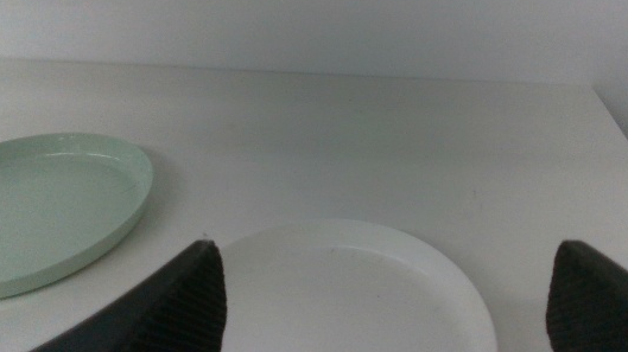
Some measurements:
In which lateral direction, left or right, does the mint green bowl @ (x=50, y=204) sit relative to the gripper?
Left.
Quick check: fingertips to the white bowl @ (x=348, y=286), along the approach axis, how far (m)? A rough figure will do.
0.18 m.
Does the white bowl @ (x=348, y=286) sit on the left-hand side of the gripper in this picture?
Yes.
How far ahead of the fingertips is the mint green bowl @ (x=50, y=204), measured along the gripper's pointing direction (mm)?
260 mm.
